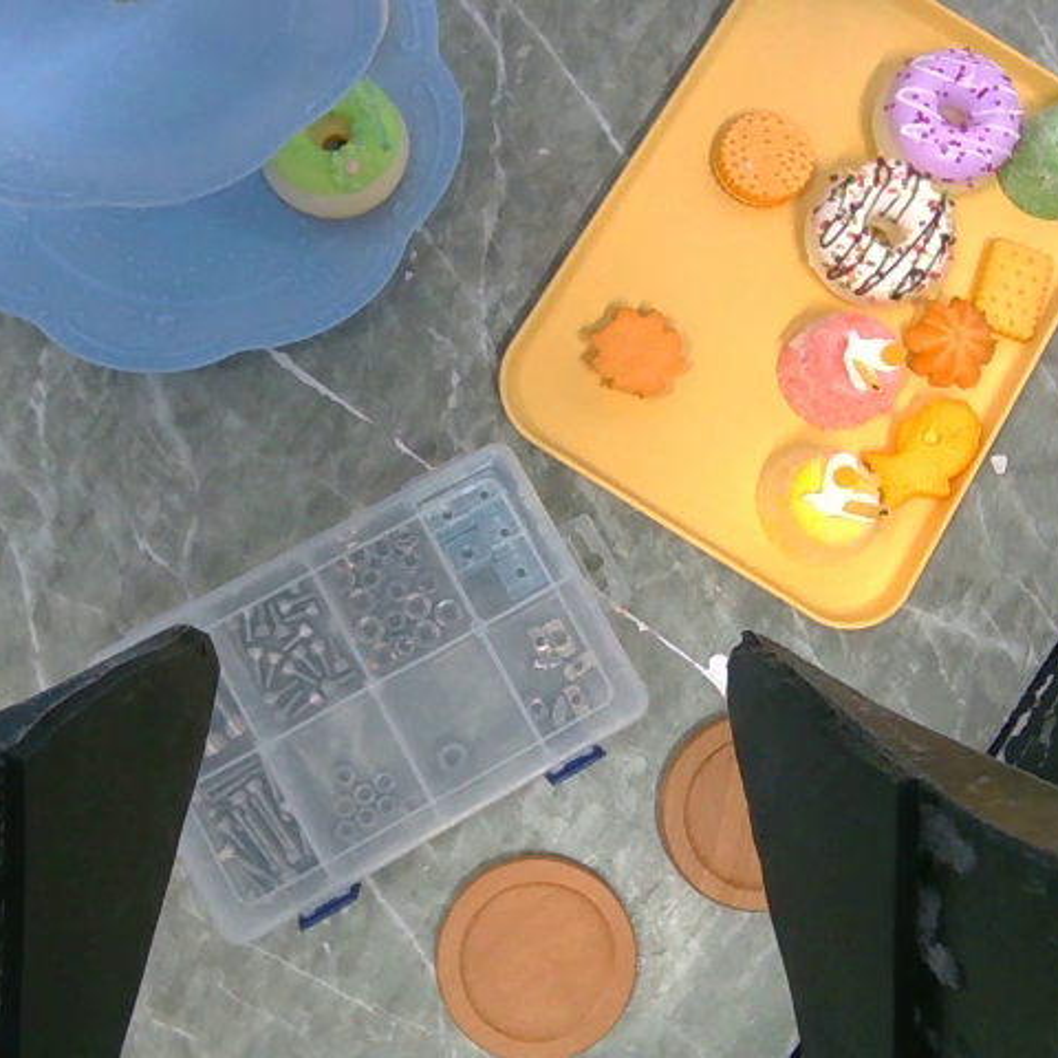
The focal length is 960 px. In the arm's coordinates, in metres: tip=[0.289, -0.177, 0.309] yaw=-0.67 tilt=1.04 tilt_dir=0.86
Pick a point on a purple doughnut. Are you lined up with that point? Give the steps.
Purple doughnut: at (957, 82)
Going straight down, the gripper lands at: (456, 669)
Offset right in the image ~ 0.238 m
Offset up in the image ~ 0.283 m
Image right, in the arm's axes = (cos(yaw), sin(yaw)) = (cos(-0.67), sin(-0.67)) = (0.784, -0.621)
Image up, in the arm's axes = (-sin(yaw), cos(yaw)) = (0.621, 0.784)
Move = offset right * image right + offset up * image up = 0.238 * (0.784, -0.621) + 0.283 * (0.621, 0.784) = (0.362, 0.074) m
Goal = tip + move = (0.289, -0.177) + (0.362, 0.074) = (0.651, -0.103) m
Distance to move = sqrt(0.362**2 + 0.074**2) = 0.369 m
Lined up (within 0.02 m)? 0.369 >= 0.02, so no
